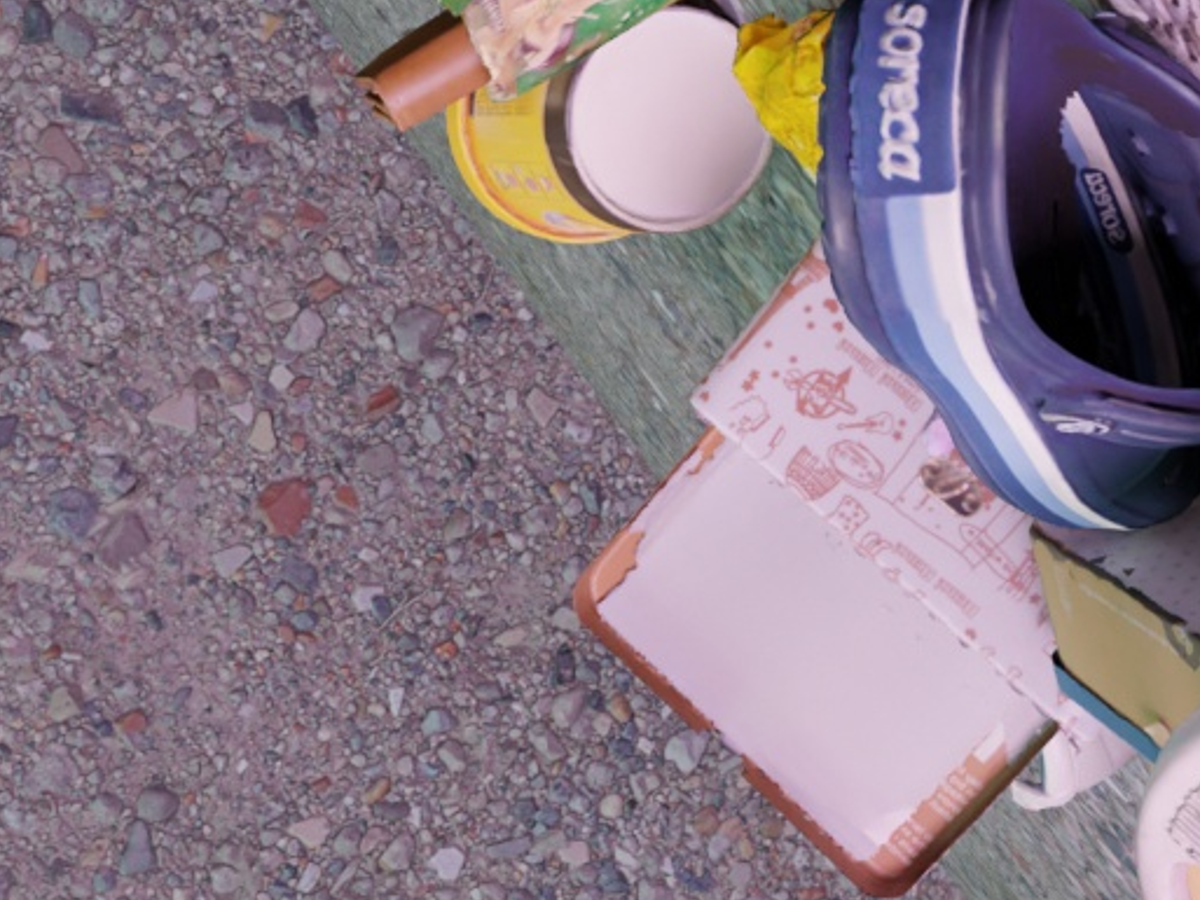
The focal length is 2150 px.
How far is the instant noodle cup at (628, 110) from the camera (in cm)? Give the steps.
Edges: (454, 162), (738, 31)
True size ≈ 13.2 cm
Apparent size = √((738 − 454)² + (162 − 31)²) = 313 px
Distance = focal length × true size ÷ apparent size = 2150 × 13.2 ÷ 313 = 90.7 cm
